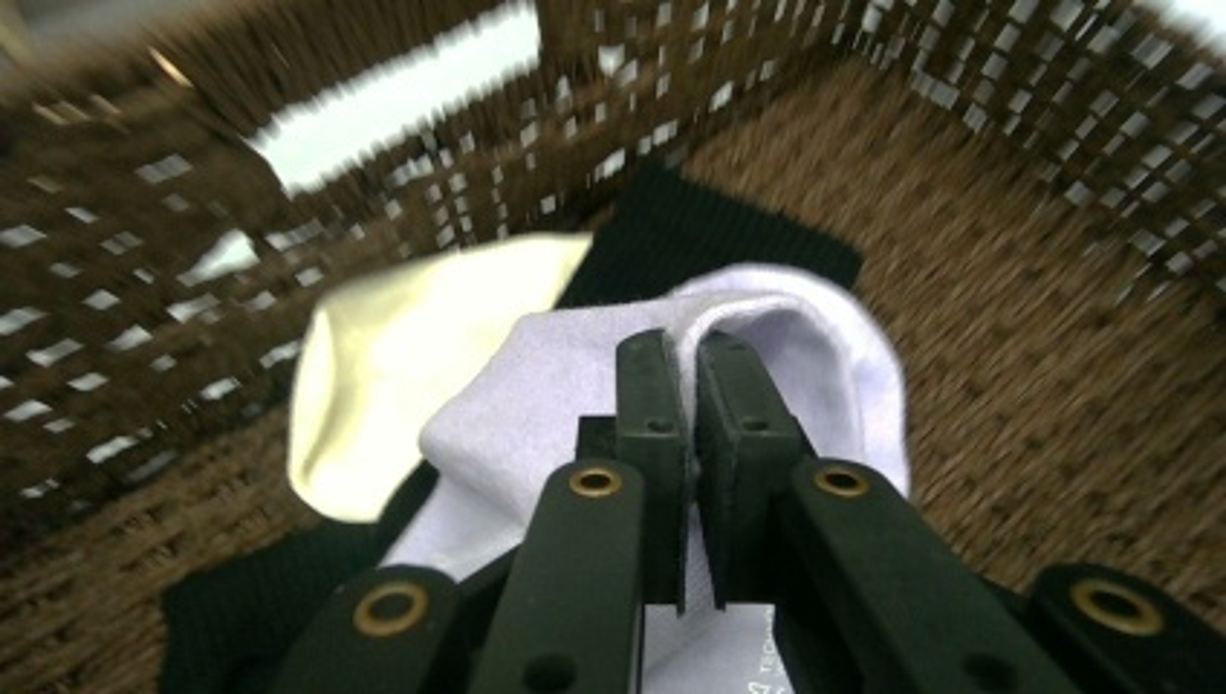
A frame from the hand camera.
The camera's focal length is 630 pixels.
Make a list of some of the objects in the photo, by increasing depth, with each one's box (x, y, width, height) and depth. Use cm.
1. dark green ribbed cloth: [162, 165, 700, 529], 15.2 cm
2. pale yellow cloth: [289, 234, 301, 286], 18.0 cm
3. brown wicker basket: [0, 0, 1226, 691], 22.6 cm

